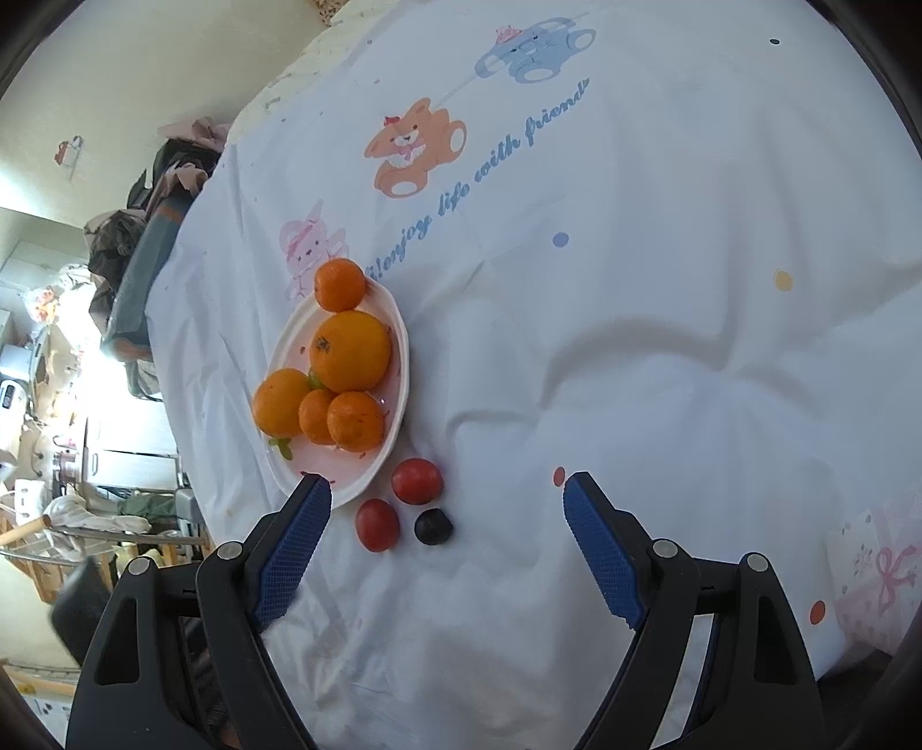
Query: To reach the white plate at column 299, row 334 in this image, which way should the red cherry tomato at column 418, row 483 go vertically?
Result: up
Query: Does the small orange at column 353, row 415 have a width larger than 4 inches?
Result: no
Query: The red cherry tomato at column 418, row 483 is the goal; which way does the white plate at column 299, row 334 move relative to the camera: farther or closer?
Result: closer
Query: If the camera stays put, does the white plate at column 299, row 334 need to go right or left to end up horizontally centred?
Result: right
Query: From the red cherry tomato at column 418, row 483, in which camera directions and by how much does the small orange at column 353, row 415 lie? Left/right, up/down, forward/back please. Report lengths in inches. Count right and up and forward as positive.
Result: [-1.8, 1.5, 1.0]
